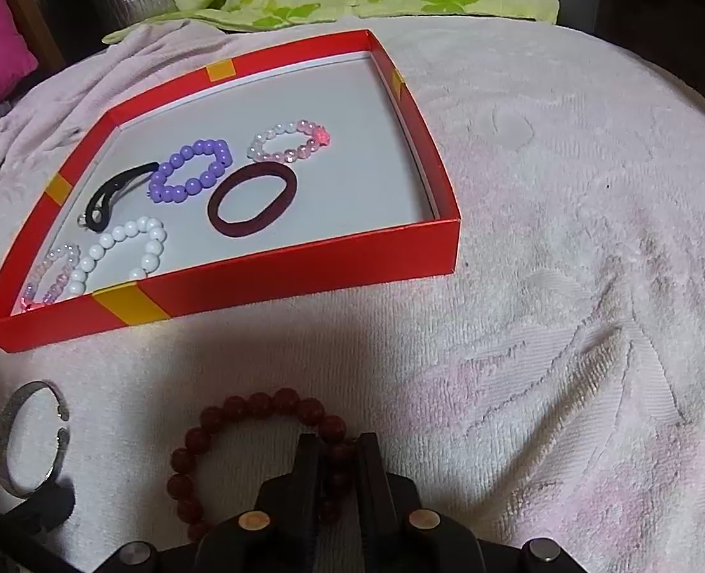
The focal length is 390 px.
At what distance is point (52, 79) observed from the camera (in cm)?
47.7

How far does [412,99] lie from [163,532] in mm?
229

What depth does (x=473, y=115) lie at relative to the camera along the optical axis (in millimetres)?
238

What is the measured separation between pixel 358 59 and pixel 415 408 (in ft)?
1.01

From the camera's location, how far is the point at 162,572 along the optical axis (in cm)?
5.6

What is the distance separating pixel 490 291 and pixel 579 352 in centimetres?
4.3

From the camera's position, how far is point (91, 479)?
0.12 metres

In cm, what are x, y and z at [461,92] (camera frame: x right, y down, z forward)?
(8.2, -14.9, 26.1)

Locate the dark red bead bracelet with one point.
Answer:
[226,413]

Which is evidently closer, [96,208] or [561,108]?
[96,208]

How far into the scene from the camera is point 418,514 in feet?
0.24

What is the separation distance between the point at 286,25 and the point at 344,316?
1.862ft

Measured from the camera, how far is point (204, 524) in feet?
0.34

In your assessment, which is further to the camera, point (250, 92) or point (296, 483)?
point (250, 92)

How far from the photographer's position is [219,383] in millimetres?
139

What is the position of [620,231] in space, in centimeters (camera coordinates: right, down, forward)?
(13.8, -3.3, 16.7)

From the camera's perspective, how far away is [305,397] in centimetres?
13.1
